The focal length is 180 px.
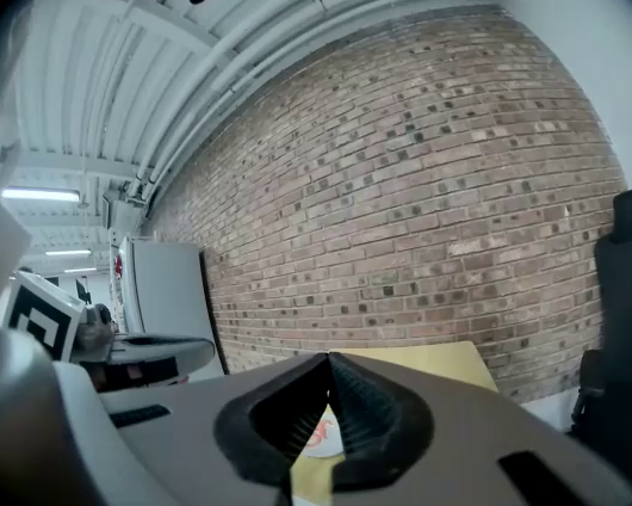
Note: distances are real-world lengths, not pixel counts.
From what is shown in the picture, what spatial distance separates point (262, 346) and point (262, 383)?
3.843 ft

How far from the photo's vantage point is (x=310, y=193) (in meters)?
0.871

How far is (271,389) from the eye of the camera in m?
0.061

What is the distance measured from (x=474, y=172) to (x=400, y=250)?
427 millimetres

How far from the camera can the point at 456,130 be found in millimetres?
529

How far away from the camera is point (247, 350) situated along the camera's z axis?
1.135m

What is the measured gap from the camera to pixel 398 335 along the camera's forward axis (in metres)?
0.653

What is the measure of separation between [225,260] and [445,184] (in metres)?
1.359

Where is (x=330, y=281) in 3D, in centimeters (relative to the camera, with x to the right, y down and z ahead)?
(6.8, 12.9, 81.3)

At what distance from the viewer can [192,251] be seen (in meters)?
1.302

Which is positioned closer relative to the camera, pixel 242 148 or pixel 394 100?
pixel 394 100

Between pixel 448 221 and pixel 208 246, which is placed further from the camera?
pixel 208 246

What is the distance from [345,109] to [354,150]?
10.41 inches

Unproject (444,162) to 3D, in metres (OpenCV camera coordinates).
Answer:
(0.492, -0.359, 0.566)

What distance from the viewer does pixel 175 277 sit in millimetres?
1145

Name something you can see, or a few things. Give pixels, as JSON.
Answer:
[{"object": "single shrimp", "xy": [321, 431]}]

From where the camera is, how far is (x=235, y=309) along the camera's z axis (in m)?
1.187

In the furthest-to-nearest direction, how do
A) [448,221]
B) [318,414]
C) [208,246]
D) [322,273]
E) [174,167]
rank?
[174,167], [208,246], [322,273], [448,221], [318,414]
